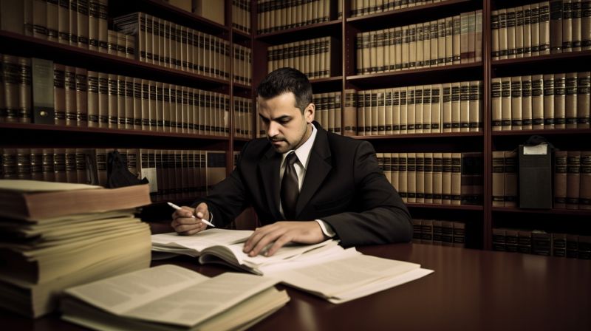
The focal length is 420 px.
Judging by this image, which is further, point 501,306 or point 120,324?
point 501,306

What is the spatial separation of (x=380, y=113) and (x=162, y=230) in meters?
1.76

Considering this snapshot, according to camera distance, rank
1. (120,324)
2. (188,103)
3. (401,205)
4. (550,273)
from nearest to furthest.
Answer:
(120,324)
(550,273)
(401,205)
(188,103)

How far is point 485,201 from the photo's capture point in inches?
94.3

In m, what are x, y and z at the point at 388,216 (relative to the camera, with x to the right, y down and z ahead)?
(0.26, 0.14, 1.19)

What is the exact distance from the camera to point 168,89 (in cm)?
246

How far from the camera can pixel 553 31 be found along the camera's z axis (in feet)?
7.36

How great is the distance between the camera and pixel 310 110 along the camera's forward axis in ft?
5.87

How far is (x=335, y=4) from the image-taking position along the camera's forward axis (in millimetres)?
2988

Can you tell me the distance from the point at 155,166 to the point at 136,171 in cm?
12

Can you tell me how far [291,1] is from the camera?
303cm

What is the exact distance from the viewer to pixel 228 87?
2.94 m

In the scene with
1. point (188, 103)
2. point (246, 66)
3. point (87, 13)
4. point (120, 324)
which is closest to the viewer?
point (120, 324)

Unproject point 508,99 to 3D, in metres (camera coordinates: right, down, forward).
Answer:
(1.19, -0.37, 2.36)

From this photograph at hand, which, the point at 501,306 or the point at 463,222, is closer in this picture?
the point at 501,306

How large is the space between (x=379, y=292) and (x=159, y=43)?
7.03ft

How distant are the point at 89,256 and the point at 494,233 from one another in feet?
7.56

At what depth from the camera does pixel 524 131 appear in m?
2.29

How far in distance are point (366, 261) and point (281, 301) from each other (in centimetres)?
30

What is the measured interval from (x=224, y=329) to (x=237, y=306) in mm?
50

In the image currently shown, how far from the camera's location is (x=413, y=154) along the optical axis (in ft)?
8.56

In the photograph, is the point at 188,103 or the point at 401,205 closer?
the point at 401,205

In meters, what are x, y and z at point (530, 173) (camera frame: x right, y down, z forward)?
(1.24, 0.05, 2.24)
